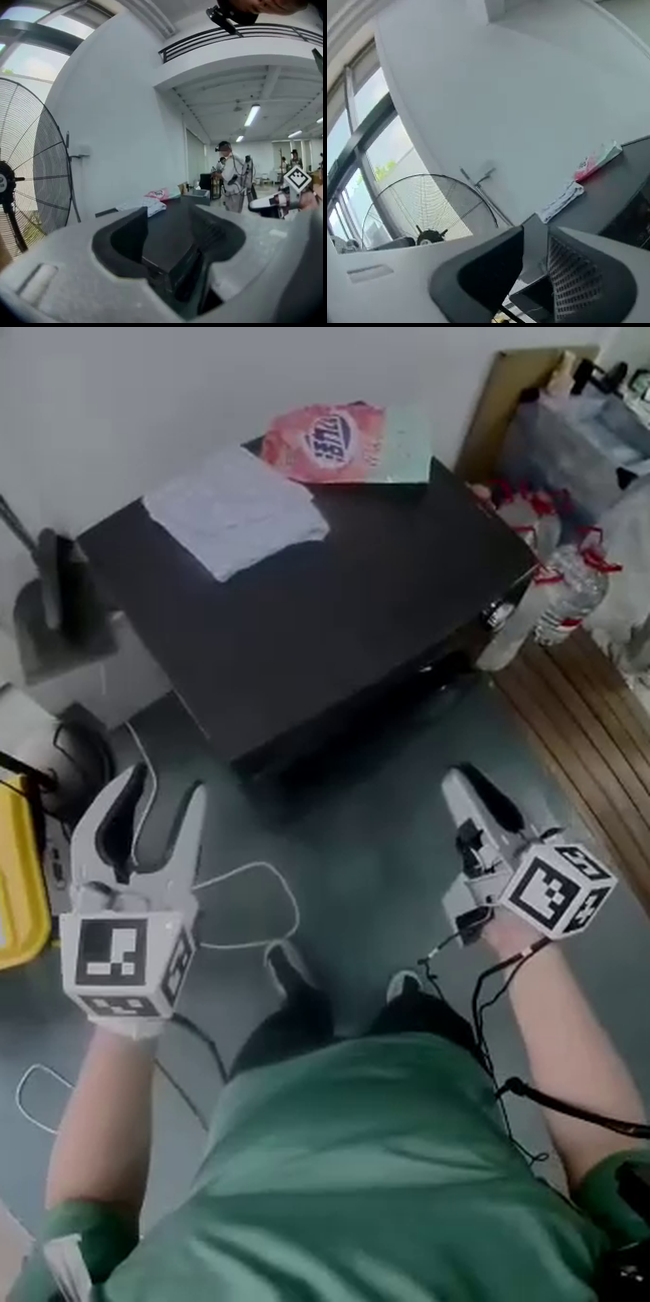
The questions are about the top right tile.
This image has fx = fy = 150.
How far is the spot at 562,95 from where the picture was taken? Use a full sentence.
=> The camera sees the spot at 562,95 at a depth of 96.1 centimeters.
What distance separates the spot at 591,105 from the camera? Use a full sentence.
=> The spot at 591,105 is at a depth of 89.9 centimeters.
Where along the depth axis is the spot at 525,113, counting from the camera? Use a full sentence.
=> Measured from the camera, the spot at 525,113 is 101.5 centimeters away.
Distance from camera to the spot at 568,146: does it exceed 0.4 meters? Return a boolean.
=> true
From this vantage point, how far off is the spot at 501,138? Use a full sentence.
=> The estimated depth of the spot at 501,138 from the camera is 104.3 centimeters.
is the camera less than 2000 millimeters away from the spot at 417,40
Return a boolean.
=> true
